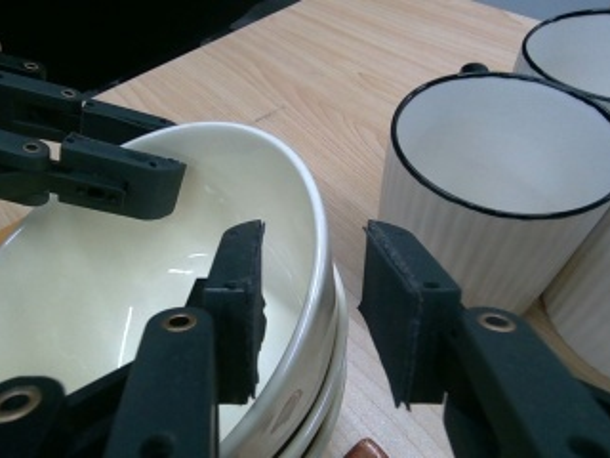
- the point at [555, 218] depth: 13.9 cm
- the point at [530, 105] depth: 19.0 cm
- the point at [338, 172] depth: 29.6 cm
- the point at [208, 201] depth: 16.6 cm
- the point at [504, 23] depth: 41.5 cm
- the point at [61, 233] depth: 14.9 cm
